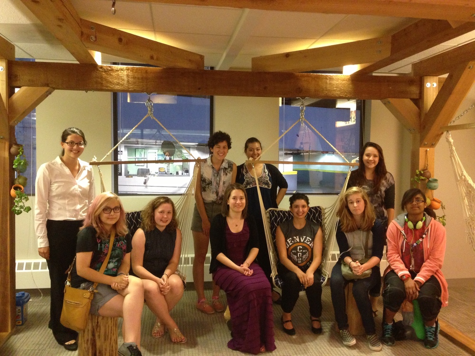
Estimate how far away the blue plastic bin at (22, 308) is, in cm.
268.6
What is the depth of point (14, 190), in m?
2.51
